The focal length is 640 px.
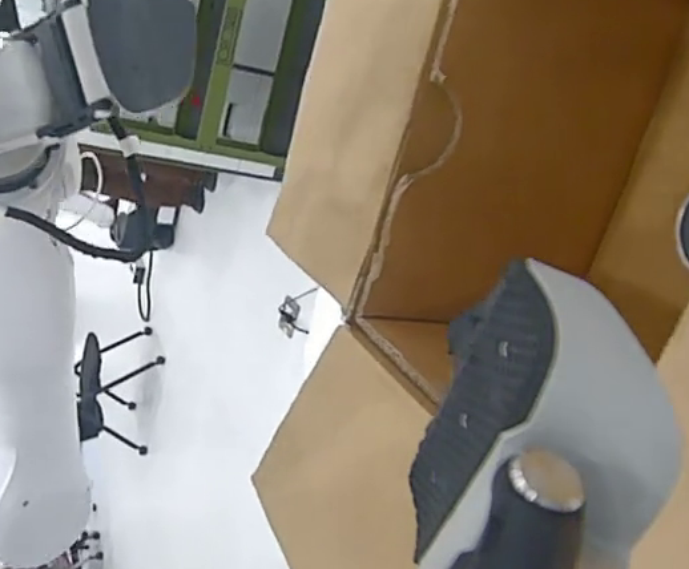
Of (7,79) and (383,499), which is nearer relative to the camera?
(7,79)

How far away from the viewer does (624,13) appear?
0.376 m

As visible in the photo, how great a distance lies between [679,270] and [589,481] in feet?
1.104

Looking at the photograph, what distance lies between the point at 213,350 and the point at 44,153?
2.424 metres

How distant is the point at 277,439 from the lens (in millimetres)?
398

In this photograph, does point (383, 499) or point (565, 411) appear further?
point (383, 499)

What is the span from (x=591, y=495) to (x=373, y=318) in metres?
0.304

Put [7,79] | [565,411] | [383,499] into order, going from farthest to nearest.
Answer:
1. [383,499]
2. [7,79]
3. [565,411]

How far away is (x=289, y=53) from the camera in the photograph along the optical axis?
196.2cm

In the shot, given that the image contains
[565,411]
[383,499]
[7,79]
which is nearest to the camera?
[565,411]

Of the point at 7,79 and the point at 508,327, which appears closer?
the point at 508,327

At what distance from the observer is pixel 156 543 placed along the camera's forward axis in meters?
2.976

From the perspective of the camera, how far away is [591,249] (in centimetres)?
43.3

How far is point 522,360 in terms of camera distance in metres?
0.092

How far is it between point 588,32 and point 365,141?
0.132 meters

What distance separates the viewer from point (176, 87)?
0.233m

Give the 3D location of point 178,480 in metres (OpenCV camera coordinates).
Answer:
(-0.781, 0.927, 2.835)

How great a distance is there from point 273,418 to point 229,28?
3.989 feet

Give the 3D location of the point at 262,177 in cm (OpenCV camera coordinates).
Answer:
(-32.3, -38.5, 233.7)

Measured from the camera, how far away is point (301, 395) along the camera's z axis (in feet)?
1.288

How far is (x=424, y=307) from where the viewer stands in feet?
1.327

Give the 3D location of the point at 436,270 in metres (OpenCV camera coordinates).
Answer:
(0.049, -0.007, 0.397)

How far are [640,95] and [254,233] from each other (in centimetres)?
211.2
